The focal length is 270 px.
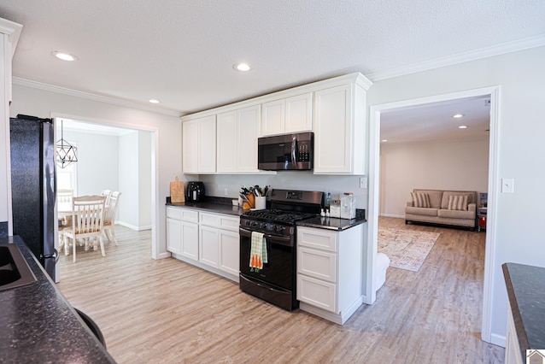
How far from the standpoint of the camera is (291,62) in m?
2.48

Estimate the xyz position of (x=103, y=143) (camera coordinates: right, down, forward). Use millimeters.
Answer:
(-4315, -995, 6860)

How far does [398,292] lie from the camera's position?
314 cm

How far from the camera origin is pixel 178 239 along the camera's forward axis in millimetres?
4104

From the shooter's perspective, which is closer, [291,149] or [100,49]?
[100,49]

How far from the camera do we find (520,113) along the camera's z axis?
2.08 meters

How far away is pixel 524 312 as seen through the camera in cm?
85

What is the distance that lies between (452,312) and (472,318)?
0.55 feet

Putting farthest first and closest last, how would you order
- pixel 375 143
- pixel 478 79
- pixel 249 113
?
pixel 249 113
pixel 375 143
pixel 478 79

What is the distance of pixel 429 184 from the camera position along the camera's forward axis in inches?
309

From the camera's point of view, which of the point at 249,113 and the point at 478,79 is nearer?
the point at 478,79

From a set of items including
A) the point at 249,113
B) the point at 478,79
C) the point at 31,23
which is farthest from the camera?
the point at 249,113

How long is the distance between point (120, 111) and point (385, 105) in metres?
3.49

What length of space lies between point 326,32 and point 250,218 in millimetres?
1919

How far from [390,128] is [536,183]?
4.09 meters

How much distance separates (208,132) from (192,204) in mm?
1144

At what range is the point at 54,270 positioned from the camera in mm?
2499

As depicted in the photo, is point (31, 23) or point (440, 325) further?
point (440, 325)

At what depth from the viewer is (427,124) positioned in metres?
5.42

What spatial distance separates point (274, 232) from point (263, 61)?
5.39ft

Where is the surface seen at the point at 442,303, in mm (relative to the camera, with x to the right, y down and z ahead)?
(1829, 1306, 2877)

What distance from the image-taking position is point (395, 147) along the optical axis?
27.9ft

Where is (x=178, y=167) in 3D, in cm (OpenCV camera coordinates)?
(-158, -25, 452)
